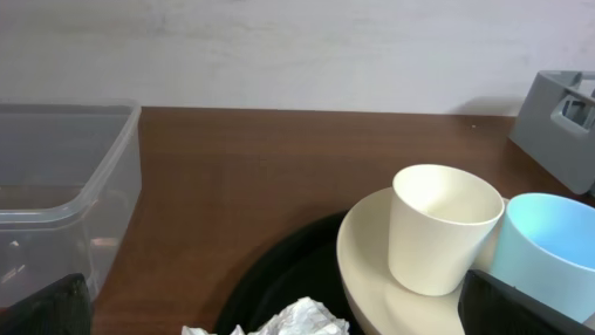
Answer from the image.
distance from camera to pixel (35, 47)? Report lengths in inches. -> ~20.8 inches.
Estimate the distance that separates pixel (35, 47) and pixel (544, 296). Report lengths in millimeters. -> ~662 millimeters.
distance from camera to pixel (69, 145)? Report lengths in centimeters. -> ~38.6 centimeters.
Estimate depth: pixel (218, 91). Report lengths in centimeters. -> ~58.9 centimeters.
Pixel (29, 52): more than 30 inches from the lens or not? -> No.
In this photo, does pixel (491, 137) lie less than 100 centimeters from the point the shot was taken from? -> Yes.
